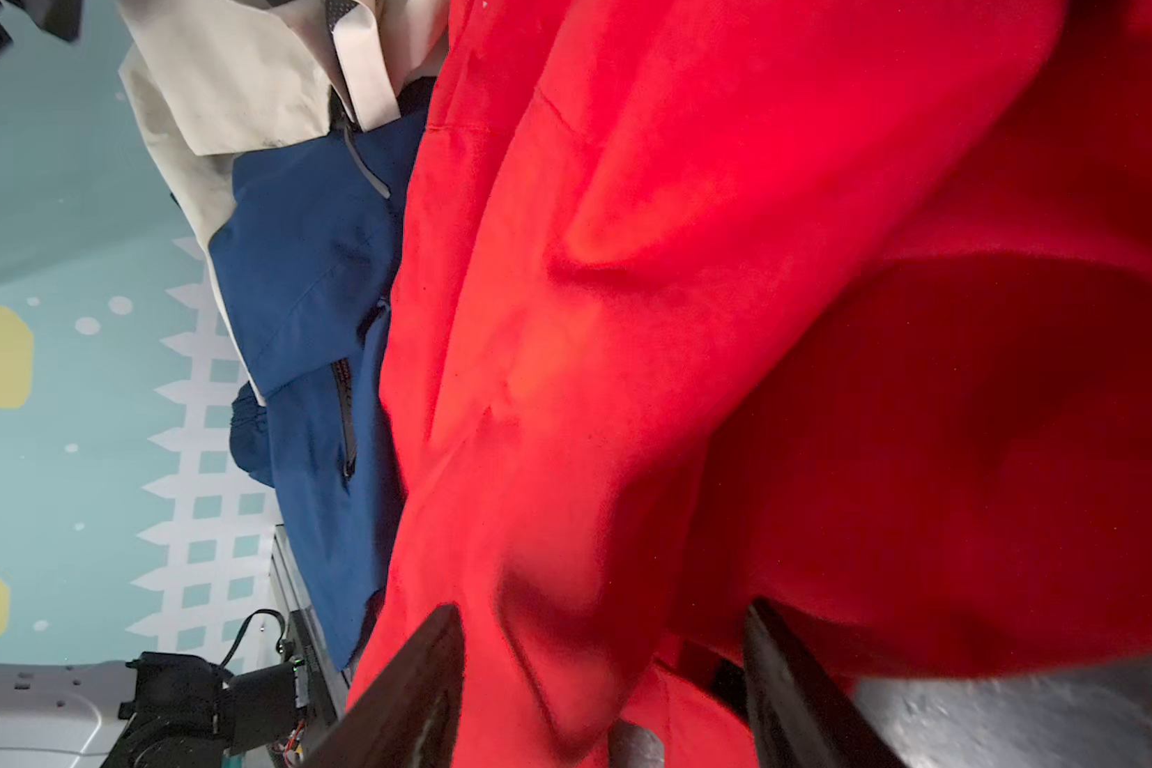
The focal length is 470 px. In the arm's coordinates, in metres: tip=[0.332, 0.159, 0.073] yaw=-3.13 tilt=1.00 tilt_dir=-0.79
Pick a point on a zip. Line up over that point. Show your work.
Zip: pixel (339, 365)
Spot straight below the gripper: (607, 641)
Error right in the picture ≈ -0.350 m
Error up in the picture ≈ 0.108 m
Picture right, in the arm's axes = (cos(yaw), sin(yaw)) = (cos(-3.13), sin(-3.13)) = (-1.000, -0.012)
Picture up, in the arm's axes = (-sin(yaw), cos(yaw)) = (0.012, -1.000)
Move = error right × picture right + error up × picture up = -0.350 × (-1.000, -0.012) + 0.108 × (0.012, -1.000) = (0.351, -0.104) m
New position = tip + move = (0.332, 0.159) + (0.351, -0.104) = (0.683, 0.055) m
Distance to move = √(0.351² + (-0.104)²) = 0.366 m
Already lined up (within 0.02 m)? 0.366 ≥ 0.02, so no
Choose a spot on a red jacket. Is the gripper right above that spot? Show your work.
Red jacket: pixel (831, 188)
Spot straight below the gripper: (607, 641)
Error right in the picture ≈ 0.053 m
Error up in the picture ≈ 0.068 m
Picture right, in the arm's axes = (cos(yaw), sin(yaw)) = (cos(-3.13), sin(-3.13)) = (-1.000, -0.012)
Picture up, in the arm's axes = (-sin(yaw), cos(yaw)) = (0.012, -1.000)
Move = error right × picture right + error up × picture up = 0.053 × (-1.000, -0.012) + 0.068 × (0.012, -1.000) = (-0.052, -0.069) m
New position = tip + move = (0.332, 0.159) + (-0.052, -0.069) = (0.280, 0.090) m
Distance to move = √((-0.052)² + (-0.069)²) = 0.086 m
Lined up (within 0.02 m)? 0.086 ≥ 0.02, so no
